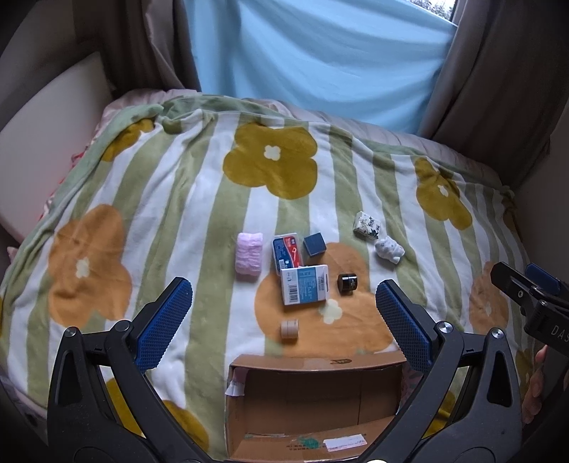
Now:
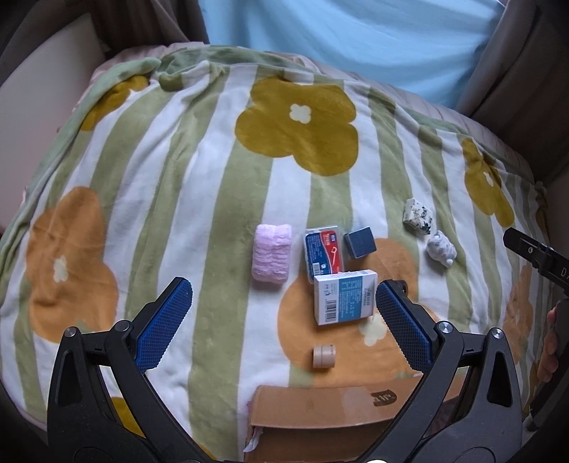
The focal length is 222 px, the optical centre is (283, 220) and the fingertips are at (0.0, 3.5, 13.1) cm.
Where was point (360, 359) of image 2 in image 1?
[321, 334]
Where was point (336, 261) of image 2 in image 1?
[296, 258]
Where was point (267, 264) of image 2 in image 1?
[245, 260]
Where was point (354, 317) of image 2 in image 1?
[312, 299]
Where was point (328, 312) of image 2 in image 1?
[291, 294]
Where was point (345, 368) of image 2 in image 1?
[309, 341]
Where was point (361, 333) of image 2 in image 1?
[320, 314]
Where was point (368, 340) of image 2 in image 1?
[326, 319]
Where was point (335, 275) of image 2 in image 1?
[296, 268]
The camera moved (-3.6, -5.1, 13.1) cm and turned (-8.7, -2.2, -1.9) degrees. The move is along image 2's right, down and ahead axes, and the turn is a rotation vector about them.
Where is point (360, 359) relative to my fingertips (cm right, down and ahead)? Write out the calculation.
Same point in image 1: (321, 334)
Lens distortion: too large to triangulate
Depth by eye: about 27.5 cm
Right of the camera: about 11.8 cm
Down from the camera: about 21.1 cm
From the fingertips = (right, down, depth) - fingertips = (11.8, 21.1, 27.5) - (0.0, 3.5, 13.1) = (11.8, 17.6, 14.4) cm
Between the fingers? no
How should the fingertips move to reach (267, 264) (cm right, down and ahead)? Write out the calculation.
Same point in image 1: (245, 260)
Lens distortion: small
With the camera's turn undone = (245, 260) rotated by (8.7, 2.2, 1.9) degrees = (254, 225)
Parallax in y = 225 - 264 = -39 px
Pixels from centre = 225 - 220 = 5 px
Depth = (focal length * move down - pixels from centre * move ahead) / parallax = (222 * (-5.1) - 5 * 13.1) / (-39) = (-1132.2 - 65.5) / (-39) = -1197.7 / (-39) = 30.7 cm
Right of the camera = (x - centre x) * depth / focal length = (267 - 283) * 30.7 / 222 = -2.2 cm
Down from the camera = (y - centre y) * depth / focal length = (264 - 220) * 30.7 / 222 = 6.1 cm
From the fingertips = (right, down, depth) - fingertips = (-2.2, 6.1, 30.7) - (0.0, 3.5, 13.1) = (-2.2, 2.6, 17.6) cm
Between the fingers? no
